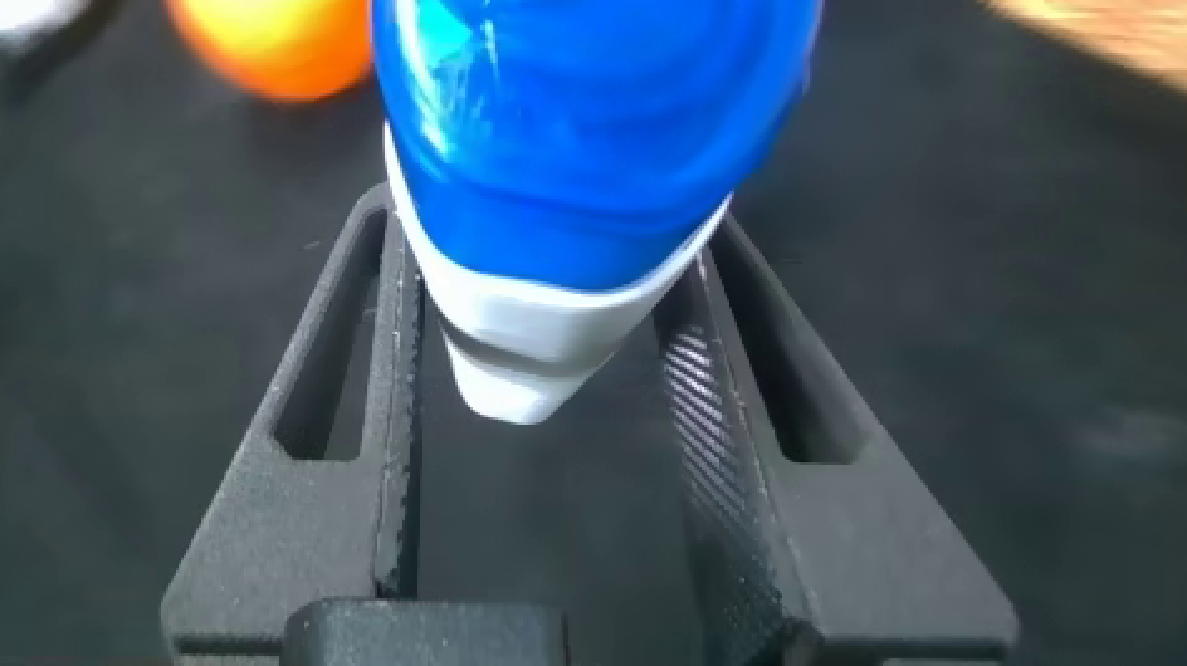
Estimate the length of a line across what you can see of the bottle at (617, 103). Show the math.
Physical size ≈ 3.0 cm
Endpoints: (386, 103), (790, 103)
Apparent size = 790 - 386 = 404 px
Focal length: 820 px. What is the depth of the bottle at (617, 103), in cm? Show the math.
Depth = focal length × physical size / apparent size = 820 × 3.0 / 404 = 6.1 cm
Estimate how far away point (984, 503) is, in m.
0.221
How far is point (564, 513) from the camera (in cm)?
24.8
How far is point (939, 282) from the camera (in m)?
0.240
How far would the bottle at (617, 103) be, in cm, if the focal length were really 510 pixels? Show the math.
Depth = focal length × physical size / apparent size = 510 × 3.0 / 404 = 3.8 cm
